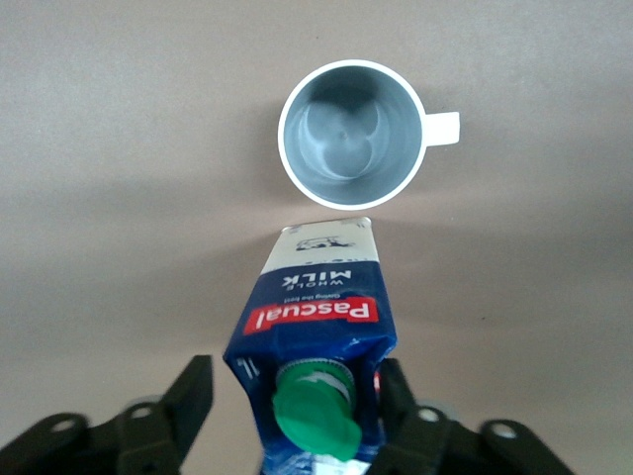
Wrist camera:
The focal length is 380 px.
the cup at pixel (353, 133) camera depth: 30.2 centimeters
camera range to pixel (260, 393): 13.6 centimeters
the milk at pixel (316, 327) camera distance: 14.0 centimeters
